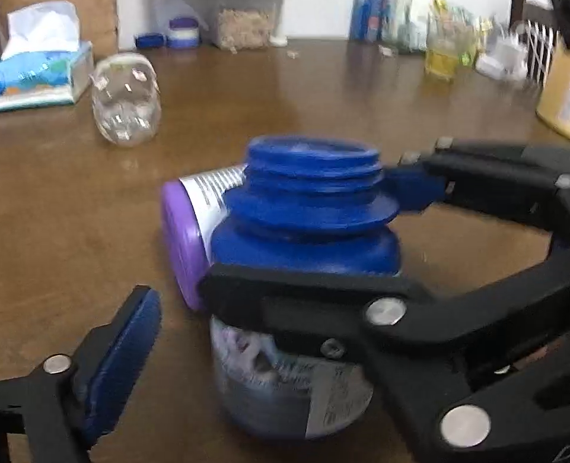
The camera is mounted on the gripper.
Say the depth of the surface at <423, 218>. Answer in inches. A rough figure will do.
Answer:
That's 10 in.
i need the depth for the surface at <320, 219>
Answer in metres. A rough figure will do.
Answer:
About 0.09 m.
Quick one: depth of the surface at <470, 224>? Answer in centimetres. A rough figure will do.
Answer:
I'd estimate 26 cm.
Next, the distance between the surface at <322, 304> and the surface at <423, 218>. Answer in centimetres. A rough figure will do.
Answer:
Just about 21 cm.
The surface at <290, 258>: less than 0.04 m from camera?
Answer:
no
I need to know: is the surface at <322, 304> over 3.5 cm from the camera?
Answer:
yes
